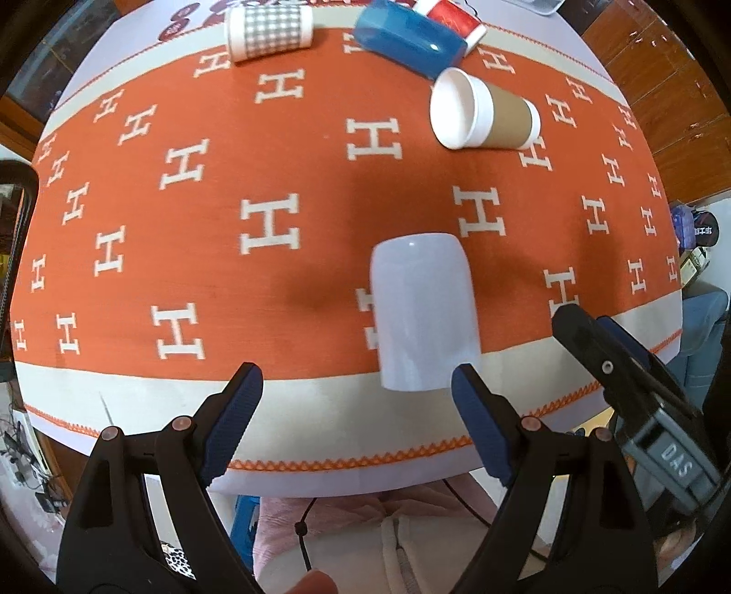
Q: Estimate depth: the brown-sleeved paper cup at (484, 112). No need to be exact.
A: Looks like 17 cm.
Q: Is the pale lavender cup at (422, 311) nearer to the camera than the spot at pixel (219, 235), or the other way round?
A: The pale lavender cup at (422, 311), by the look of it.
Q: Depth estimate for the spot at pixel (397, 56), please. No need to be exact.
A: Roughly 22 cm from the viewpoint.
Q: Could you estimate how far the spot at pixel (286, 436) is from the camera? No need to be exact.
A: About 20 cm from the camera.
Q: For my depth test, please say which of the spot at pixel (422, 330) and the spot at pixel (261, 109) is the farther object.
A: The spot at pixel (261, 109) lies farther out.
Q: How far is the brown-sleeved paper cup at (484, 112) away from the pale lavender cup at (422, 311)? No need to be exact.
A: Roughly 16 cm in a straight line.
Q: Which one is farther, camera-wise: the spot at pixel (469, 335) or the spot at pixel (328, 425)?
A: The spot at pixel (328, 425), I'd say.
